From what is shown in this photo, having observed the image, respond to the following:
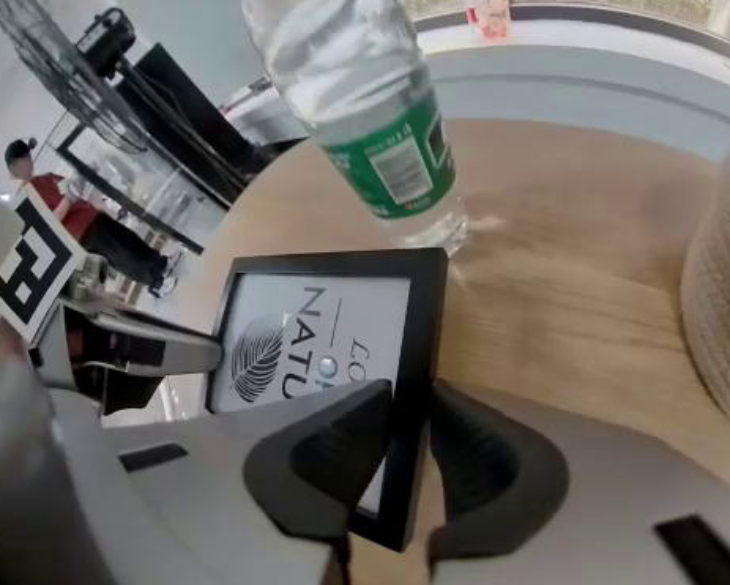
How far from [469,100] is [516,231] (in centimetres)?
78.9

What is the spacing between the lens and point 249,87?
4.783 ft

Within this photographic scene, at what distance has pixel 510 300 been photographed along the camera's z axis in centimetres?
13.8

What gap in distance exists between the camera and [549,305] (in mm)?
122

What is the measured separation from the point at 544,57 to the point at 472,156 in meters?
0.628

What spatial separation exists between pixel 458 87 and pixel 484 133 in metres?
0.670

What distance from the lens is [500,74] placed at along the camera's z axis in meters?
0.456

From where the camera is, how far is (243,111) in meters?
1.379

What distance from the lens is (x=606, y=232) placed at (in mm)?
110

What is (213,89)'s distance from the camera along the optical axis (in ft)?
5.377

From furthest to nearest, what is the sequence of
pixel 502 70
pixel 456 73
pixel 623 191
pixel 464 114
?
pixel 464 114 > pixel 456 73 > pixel 502 70 > pixel 623 191

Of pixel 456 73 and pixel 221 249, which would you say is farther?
pixel 456 73

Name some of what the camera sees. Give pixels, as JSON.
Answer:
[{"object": "clear ribbed plastic bottle", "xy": [349, 63]}]

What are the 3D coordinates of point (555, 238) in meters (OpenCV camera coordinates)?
(0.131, -0.034, 0.130)

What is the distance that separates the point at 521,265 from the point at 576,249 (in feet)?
0.135

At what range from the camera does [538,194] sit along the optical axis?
14.4 cm

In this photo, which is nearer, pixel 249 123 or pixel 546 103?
pixel 546 103

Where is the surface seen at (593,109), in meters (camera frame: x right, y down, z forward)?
(0.646, -0.520, 0.369)
